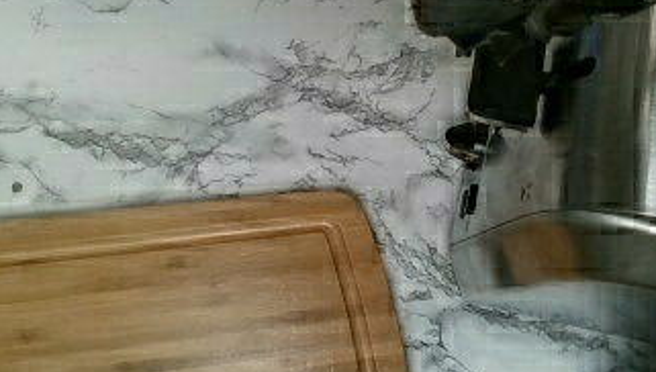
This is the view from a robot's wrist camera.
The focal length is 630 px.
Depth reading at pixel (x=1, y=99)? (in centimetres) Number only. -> 38.4
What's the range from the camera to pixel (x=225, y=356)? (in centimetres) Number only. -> 34.0
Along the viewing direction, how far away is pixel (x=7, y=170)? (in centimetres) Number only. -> 37.6
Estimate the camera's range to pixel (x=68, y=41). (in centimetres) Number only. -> 39.2
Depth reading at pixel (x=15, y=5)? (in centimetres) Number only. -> 39.6
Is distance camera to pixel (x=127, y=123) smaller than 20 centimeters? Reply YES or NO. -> NO
